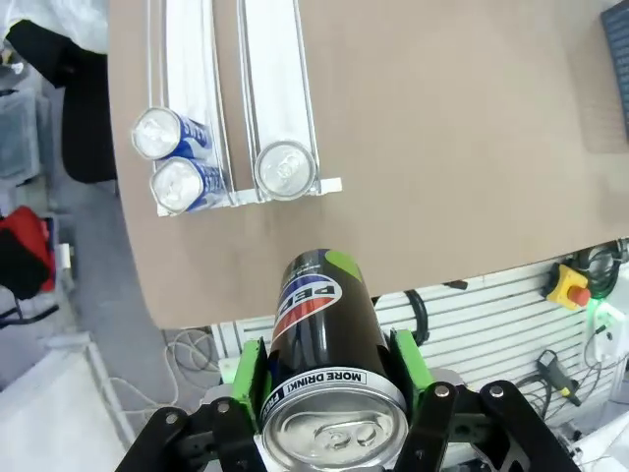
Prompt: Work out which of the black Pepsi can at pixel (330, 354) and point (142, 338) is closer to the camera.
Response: black Pepsi can at pixel (330, 354)

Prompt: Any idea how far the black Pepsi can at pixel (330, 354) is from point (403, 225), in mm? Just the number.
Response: 385

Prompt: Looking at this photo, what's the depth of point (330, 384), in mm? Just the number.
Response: 105

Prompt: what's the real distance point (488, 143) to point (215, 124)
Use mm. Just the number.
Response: 385

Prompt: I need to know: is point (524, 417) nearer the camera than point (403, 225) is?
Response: Yes.

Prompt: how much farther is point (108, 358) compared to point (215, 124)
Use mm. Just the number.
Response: 1014

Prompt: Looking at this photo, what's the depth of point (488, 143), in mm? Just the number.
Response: 464

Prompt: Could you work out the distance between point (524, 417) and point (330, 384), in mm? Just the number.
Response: 61

